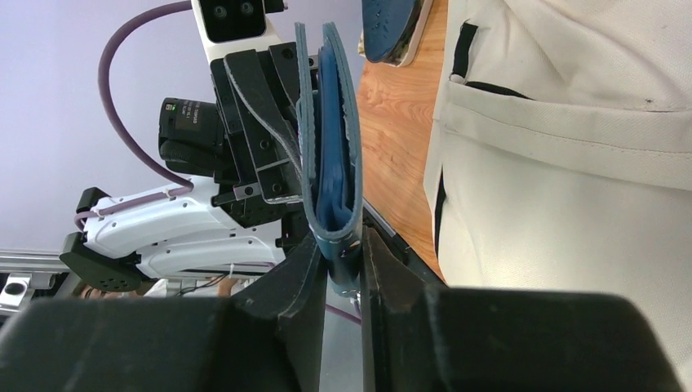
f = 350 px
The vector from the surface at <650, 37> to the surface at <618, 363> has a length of one hundred eighty-eight millimetres.
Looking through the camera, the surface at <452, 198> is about three hundred twenty-three millimetres away.
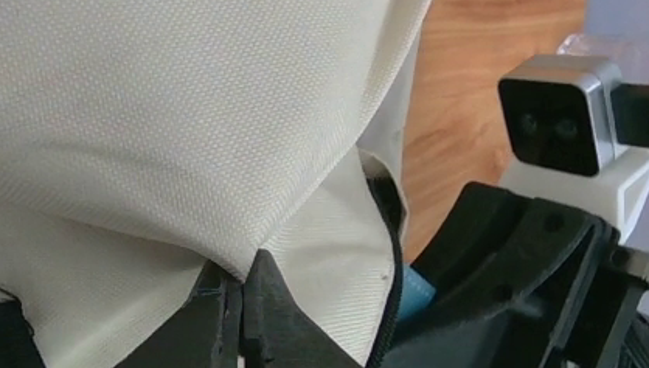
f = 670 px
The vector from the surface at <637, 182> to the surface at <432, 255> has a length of eighty-one millimetres.
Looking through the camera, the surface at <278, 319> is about one hundred millimetres away.
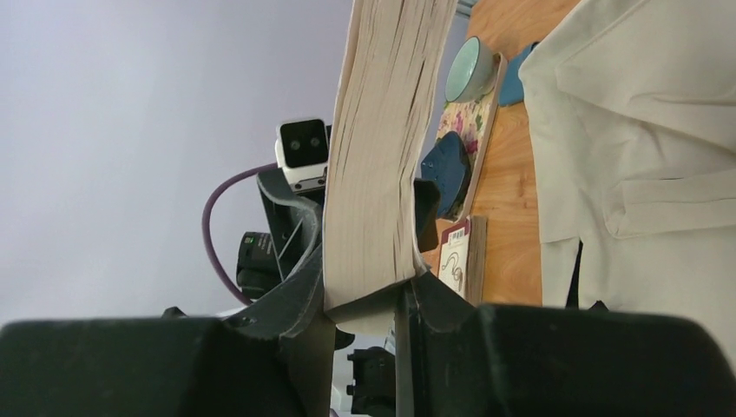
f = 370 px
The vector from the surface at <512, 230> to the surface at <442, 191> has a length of two hundred ten millimetres.
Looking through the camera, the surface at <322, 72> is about eight hundred twelve millimetres away.
